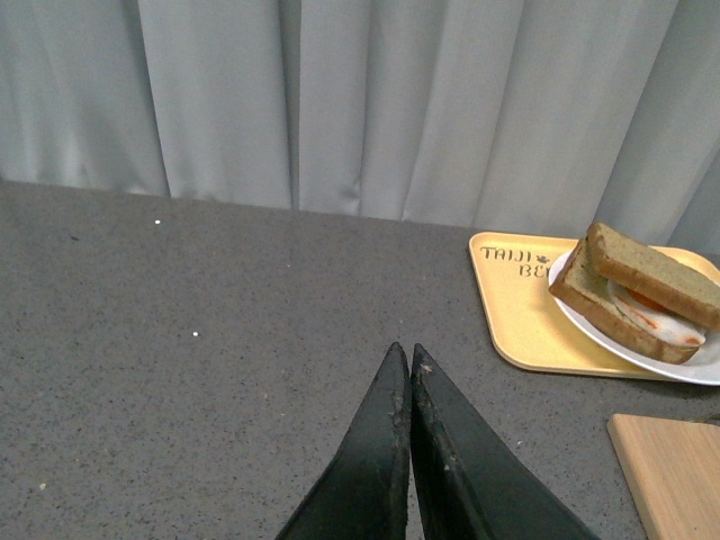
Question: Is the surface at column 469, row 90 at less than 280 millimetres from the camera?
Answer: no

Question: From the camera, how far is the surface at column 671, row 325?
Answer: 422 millimetres

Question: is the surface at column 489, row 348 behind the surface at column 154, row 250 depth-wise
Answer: no

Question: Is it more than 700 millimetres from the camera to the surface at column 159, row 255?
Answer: no

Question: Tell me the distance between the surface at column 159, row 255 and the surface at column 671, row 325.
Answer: 547 millimetres

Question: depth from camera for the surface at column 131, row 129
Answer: 587 millimetres

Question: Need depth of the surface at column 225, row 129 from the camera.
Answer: 569 millimetres

